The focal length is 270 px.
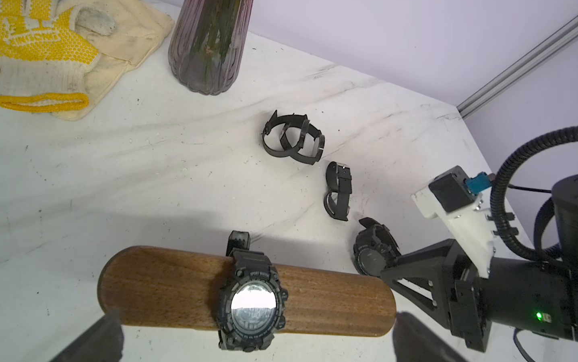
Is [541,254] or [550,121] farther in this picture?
[550,121]

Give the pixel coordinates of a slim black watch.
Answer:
(339,190)

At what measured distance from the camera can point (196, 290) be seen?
192 mm

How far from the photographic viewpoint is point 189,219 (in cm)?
29.8

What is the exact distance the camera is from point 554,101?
69.3 cm

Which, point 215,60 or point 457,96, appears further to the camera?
point 457,96

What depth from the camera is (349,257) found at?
386 mm

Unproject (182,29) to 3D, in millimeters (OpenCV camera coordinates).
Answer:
(-137, -182, 332)

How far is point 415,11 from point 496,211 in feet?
1.551

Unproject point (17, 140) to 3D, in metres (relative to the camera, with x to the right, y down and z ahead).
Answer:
(-0.275, -0.038, 0.245)

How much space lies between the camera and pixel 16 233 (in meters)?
0.215

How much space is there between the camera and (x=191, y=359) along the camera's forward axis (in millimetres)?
242

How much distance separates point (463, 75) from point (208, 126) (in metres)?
0.704

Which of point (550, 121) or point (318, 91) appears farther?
point (550, 121)

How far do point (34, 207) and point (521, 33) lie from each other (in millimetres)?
946

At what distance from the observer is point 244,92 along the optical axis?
0.435 metres

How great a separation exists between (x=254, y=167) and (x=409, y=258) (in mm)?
219

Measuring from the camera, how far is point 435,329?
1.319 feet
